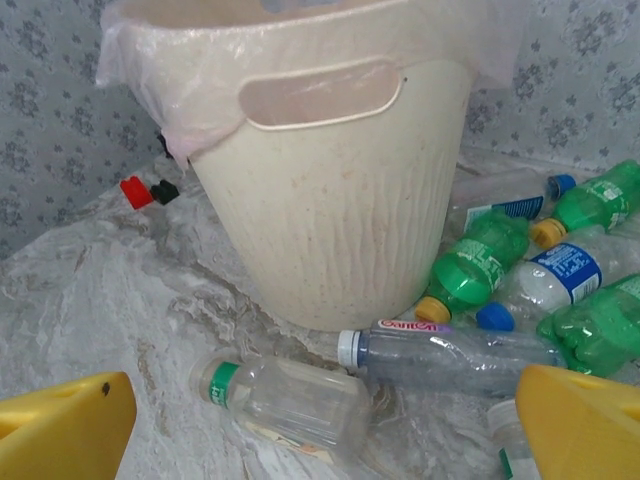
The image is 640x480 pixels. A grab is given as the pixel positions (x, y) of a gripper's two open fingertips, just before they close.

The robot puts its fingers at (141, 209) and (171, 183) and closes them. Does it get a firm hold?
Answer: Yes

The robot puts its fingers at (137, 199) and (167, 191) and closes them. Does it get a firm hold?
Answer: No

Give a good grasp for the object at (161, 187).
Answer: [[124, 204], [180, 187]]

